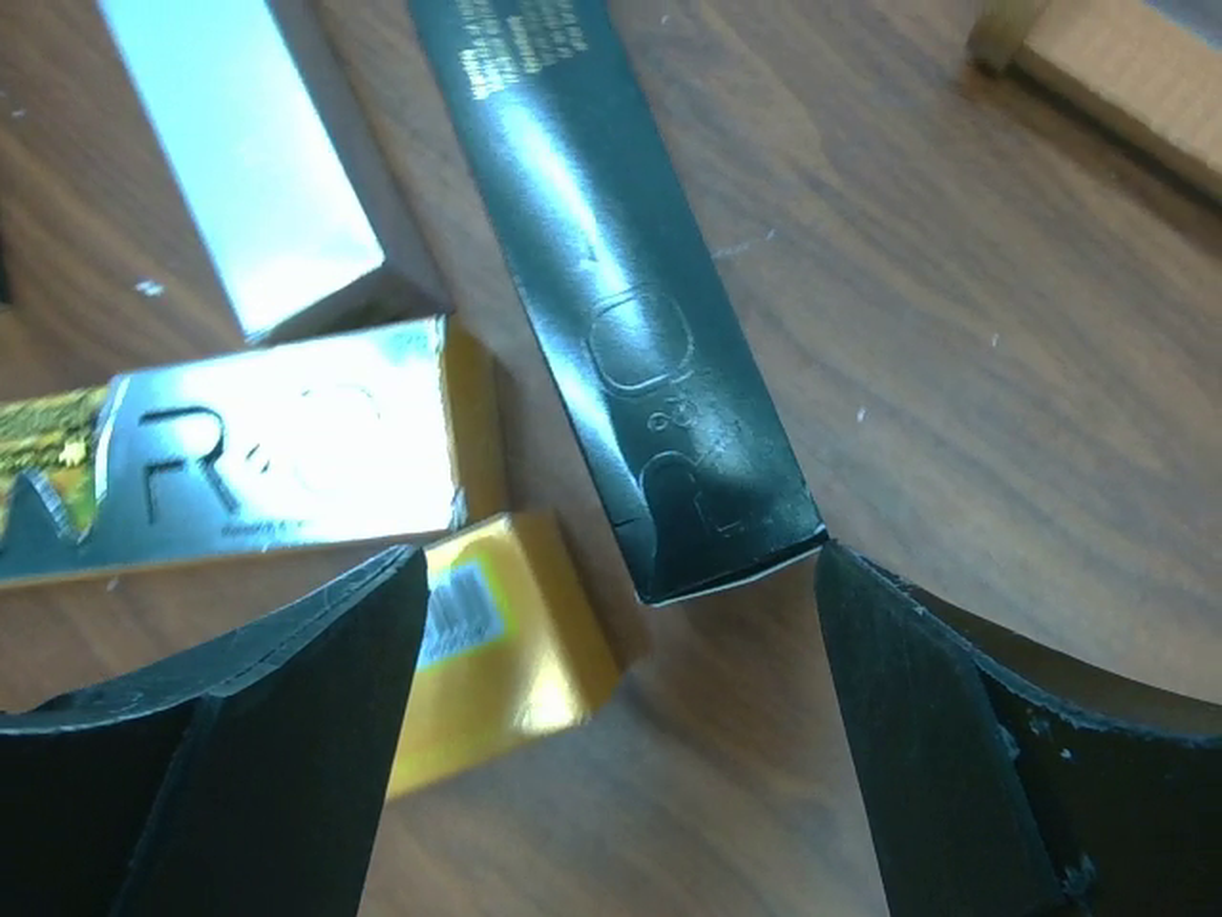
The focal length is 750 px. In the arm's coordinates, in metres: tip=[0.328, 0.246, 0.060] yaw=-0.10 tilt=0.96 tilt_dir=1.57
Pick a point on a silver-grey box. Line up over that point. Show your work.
Silver-grey box: at (302, 220)
Spot straight below the gripper: (619, 560)
Error right in the picture: about -0.072 m
Error up in the picture: about 0.076 m
Picture right, in the arm's axes = (cos(yaw), sin(yaw)) = (cos(-0.10), sin(-0.10)) = (0.995, -0.100)
Picture up, in the arm's axes = (-sin(yaw), cos(yaw)) = (0.100, 0.995)
Move = error right * picture right + error up * picture up = -0.072 * (0.995, -0.100) + 0.076 * (0.100, 0.995) = (-0.064, 0.083) m
Goal = tip + move = (0.328, 0.246) + (-0.064, 0.083) = (0.264, 0.329) m
Distance to move = sqrt((-0.064)^2 + 0.083^2) = 0.105 m
Already lined up (within 0.02 m)? 0.105 >= 0.02, so no
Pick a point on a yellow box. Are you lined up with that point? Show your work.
Yellow box: at (520, 667)
Spot straight below the gripper: (619, 560)
Error right in the picture: about -0.023 m
Error up in the picture: about -0.022 m
Picture right, in the arm's axes = (cos(yaw), sin(yaw)) = (cos(-0.10), sin(-0.10)) = (0.995, -0.100)
Picture up, in the arm's axes = (-sin(yaw), cos(yaw)) = (0.100, 0.995)
Move = error right * picture right + error up * picture up = -0.023 * (0.995, -0.100) + (-0.022) * (0.100, 0.995) = (-0.025, -0.020) m
Goal = tip + move = (0.328, 0.246) + (-0.025, -0.020) = (0.303, 0.226) m
Distance to move = sqrt((-0.025)^2 + (-0.020)^2) = 0.032 m
Lined up (within 0.02 m)? 0.032 >= 0.02, so no
